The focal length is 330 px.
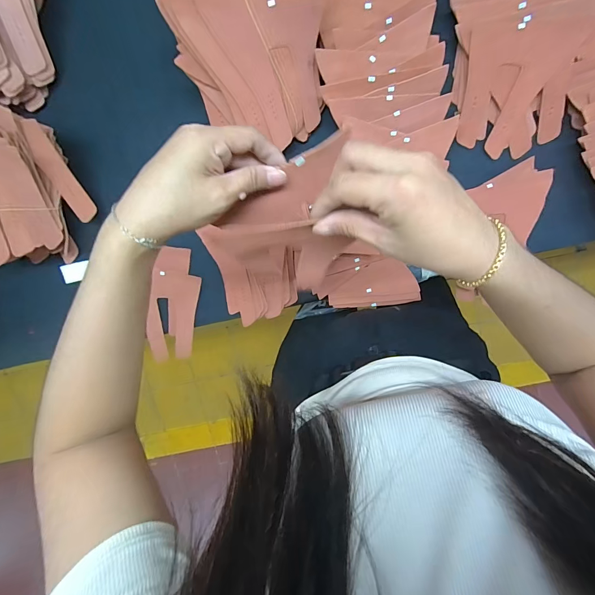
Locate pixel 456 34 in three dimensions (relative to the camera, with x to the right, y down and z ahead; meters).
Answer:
(0.223, -0.369, 0.442)

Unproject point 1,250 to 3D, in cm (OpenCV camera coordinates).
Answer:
(-41.3, -6.7, 48.2)

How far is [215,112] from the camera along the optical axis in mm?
465

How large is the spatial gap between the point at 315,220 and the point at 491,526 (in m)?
0.21

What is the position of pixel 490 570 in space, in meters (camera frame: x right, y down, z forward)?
(0.092, 0.129, 0.160)

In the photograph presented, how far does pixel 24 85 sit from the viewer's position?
19.23 inches

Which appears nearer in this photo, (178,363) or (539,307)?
(539,307)

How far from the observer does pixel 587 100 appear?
1.458 feet

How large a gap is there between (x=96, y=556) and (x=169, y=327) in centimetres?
41.3

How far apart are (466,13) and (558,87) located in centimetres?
16.8

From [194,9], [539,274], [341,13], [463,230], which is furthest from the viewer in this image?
[341,13]

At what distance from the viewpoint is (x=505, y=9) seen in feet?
1.36

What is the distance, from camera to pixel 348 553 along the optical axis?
18.6 centimetres

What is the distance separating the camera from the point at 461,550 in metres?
0.17

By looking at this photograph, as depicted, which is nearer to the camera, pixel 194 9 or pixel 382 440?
pixel 382 440

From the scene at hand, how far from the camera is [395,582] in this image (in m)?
0.17

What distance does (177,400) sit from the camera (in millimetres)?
609

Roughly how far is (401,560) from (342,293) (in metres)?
0.40

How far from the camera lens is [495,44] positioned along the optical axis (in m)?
0.43

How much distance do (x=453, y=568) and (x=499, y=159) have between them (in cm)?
53.4

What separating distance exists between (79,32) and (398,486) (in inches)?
28.30

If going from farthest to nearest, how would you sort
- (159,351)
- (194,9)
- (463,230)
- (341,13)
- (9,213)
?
(159,351)
(9,213)
(341,13)
(194,9)
(463,230)

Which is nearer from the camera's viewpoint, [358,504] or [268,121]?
[358,504]
